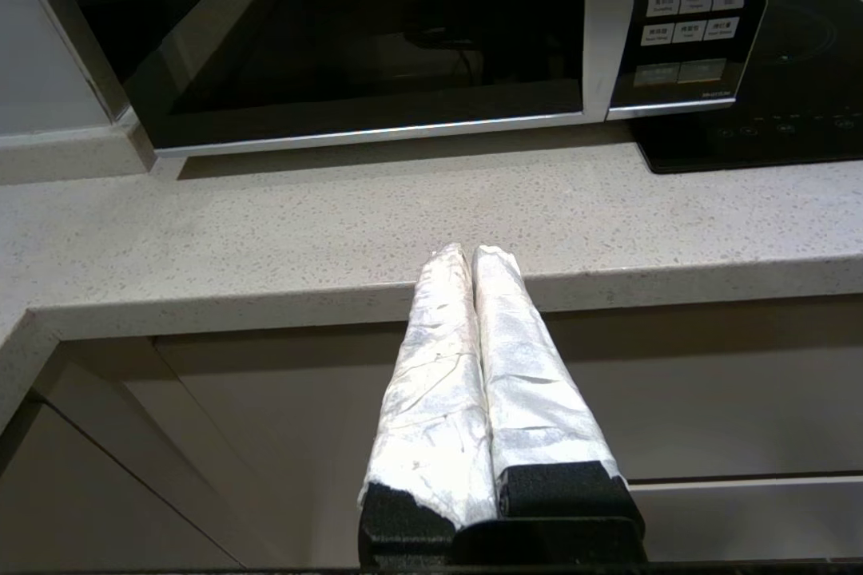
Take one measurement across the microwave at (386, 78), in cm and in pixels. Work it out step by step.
Actual size ≈ 49.1 cm
Endpoints: (117, 78), (741, 78)
Size in the image = 741 − 117 = 624 px
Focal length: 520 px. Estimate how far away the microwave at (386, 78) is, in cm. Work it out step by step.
Distance = focal length × actual size / size in the image = 520 × 49.1 / 624 = 40.9 cm
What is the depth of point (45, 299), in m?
0.403
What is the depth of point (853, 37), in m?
0.507
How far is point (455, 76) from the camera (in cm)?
40.3
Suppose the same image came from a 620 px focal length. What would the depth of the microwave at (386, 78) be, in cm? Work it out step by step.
Distance = focal length × actual size / size in the image = 620 × 49.1 / 624 = 48.8 cm
